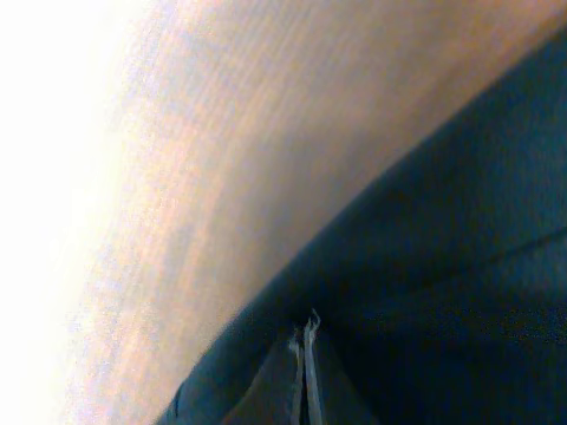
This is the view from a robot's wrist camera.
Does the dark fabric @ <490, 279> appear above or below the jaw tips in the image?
above

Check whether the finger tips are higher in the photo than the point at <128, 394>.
yes

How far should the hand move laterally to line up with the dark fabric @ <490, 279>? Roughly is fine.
right 4 centimetres

